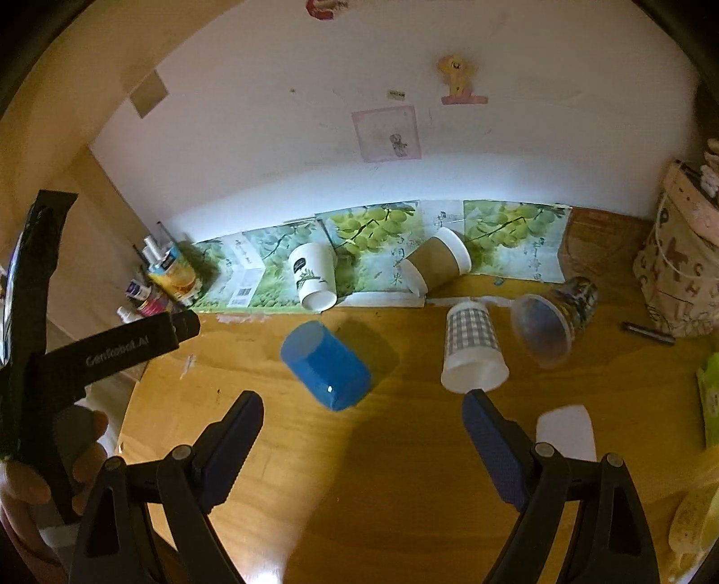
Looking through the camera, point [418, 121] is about 24.7 centimeters away.
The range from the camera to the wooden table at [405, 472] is 26.0 centimeters.
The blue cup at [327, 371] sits 29.6 centimeters from the camera.
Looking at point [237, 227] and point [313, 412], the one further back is point [237, 227].
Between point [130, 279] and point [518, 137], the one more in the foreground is point [518, 137].
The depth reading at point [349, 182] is 33.5 centimeters.
